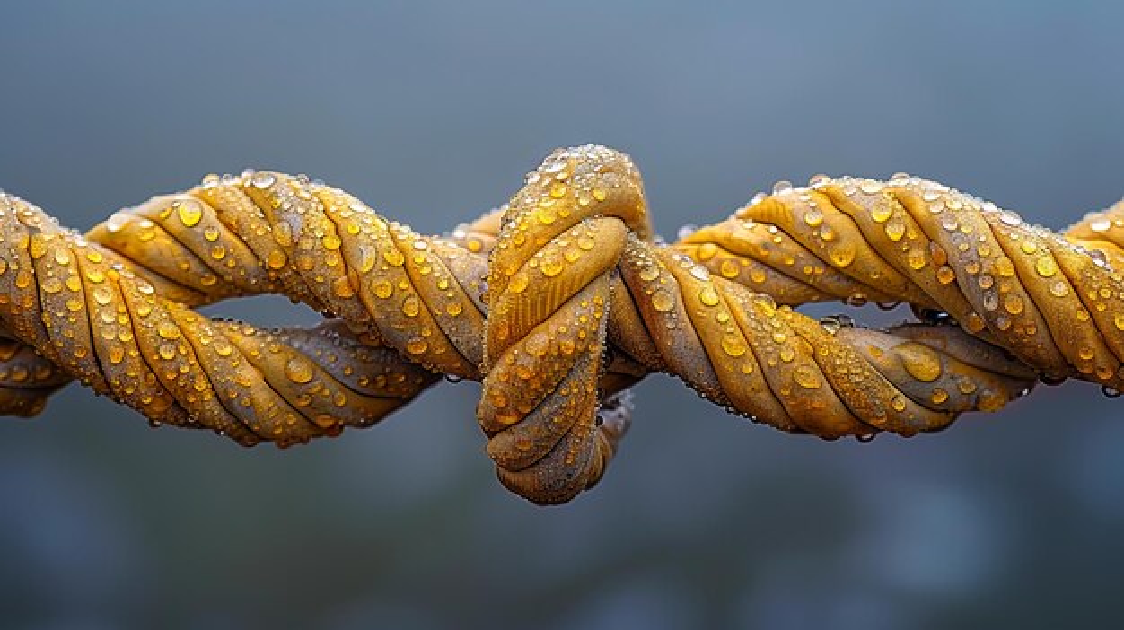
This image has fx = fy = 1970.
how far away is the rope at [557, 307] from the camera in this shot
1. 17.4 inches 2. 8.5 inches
2. 8.5 inches
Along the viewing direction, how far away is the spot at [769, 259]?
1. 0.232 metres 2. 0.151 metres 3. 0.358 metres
1. 0.232 metres
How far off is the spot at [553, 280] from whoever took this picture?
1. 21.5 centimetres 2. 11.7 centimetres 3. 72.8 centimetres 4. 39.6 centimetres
1. 21.5 centimetres
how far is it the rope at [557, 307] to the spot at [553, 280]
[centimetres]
0.3 centimetres.
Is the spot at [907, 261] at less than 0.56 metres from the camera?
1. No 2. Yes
2. Yes
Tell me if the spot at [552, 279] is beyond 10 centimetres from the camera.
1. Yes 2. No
1. Yes
